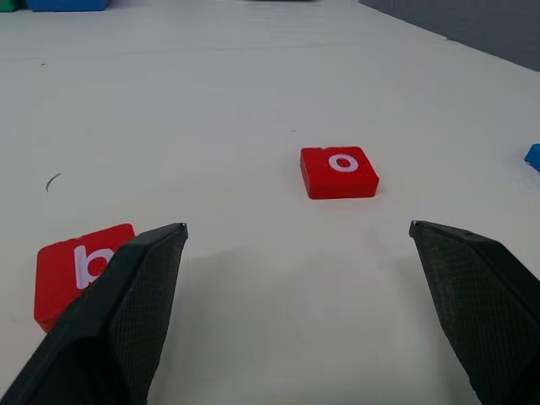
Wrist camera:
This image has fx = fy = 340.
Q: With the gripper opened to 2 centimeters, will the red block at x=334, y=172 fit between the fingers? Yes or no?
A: No
